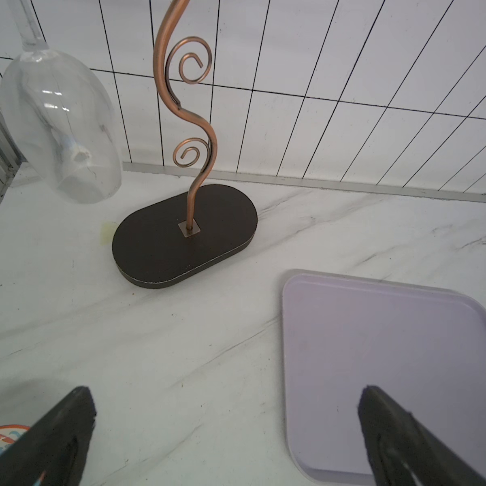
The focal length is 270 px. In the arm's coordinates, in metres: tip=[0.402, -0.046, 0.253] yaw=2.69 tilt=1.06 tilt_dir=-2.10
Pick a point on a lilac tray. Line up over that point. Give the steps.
Lilac tray: at (408, 339)
Where the gripper would land: (189, 426)
Gap right in the picture ~ 0.280 m
Gap up in the picture ~ 0.091 m
Picture right, in the arm's axes = (cos(yaw), sin(yaw)) = (cos(2.69), sin(2.69)) = (-0.900, 0.436)
Picture up, in the arm's axes = (-sin(yaw), cos(yaw)) = (-0.436, -0.900)
Move = gap right * picture right + gap up * picture up = 0.280 * (-0.900, 0.436) + 0.091 * (-0.436, -0.900) = (-0.292, 0.040) m
Goal = tip + move = (0.402, -0.046) + (-0.292, 0.040) = (0.110, -0.006) m
Distance to move = sqrt((-0.292)**2 + 0.040**2) = 0.295 m
Lined up to begin with (within 0.02 m)? 0.295 >= 0.02, so no
